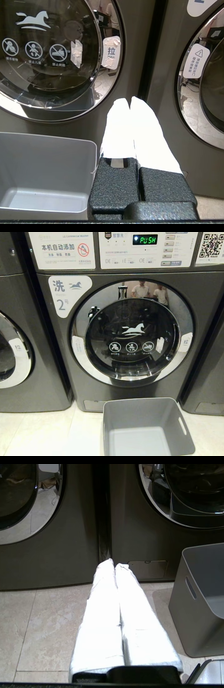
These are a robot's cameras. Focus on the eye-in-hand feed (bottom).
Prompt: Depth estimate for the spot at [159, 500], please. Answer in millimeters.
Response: 628 millimeters

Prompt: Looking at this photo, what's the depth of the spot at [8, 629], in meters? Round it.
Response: 0.82 meters

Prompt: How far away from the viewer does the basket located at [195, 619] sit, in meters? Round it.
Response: 0.63 meters

